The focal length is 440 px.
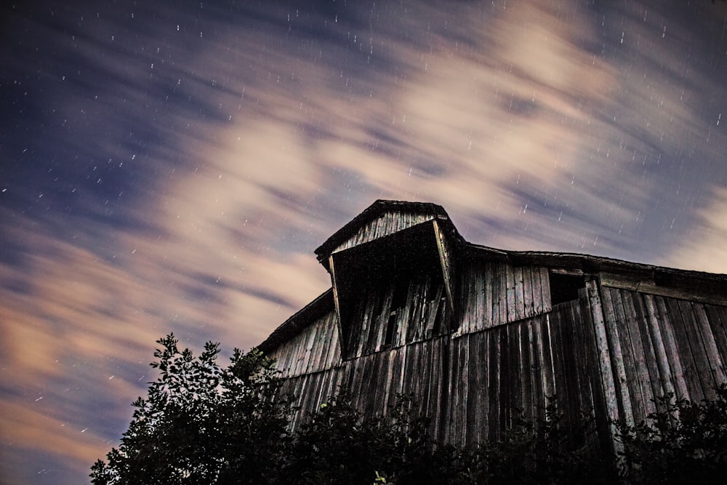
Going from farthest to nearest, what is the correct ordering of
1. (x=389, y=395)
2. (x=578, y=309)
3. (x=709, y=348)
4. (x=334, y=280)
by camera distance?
(x=334, y=280), (x=389, y=395), (x=578, y=309), (x=709, y=348)

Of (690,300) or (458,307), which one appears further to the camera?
(458,307)

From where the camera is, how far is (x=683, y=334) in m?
7.62

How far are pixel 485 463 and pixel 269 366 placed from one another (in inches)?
180

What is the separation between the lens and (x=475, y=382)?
9.45 metres

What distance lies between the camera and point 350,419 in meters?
7.84

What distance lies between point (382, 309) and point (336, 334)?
79.6 inches

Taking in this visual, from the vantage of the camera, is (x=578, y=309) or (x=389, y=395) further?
(x=389, y=395)

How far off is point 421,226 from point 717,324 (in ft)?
21.5

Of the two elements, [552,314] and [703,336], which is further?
[552,314]

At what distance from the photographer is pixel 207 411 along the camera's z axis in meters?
8.13

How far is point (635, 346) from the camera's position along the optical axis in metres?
7.93

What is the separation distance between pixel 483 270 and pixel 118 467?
29.4 ft

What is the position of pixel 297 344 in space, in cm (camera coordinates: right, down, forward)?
(-230, 356, 1534)

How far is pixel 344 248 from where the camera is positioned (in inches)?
519

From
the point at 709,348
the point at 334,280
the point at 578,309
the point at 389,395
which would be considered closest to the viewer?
the point at 709,348

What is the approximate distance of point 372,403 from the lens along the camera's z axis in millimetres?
11062

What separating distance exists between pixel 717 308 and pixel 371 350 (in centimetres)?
776

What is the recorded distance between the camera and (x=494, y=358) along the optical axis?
9.50 metres

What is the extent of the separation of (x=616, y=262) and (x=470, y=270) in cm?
361

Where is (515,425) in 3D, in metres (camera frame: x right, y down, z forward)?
(2.43, 2.94, 7.03)

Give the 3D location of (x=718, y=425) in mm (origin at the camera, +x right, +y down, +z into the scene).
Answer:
(4387, 2263, 5414)

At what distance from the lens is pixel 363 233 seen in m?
13.1
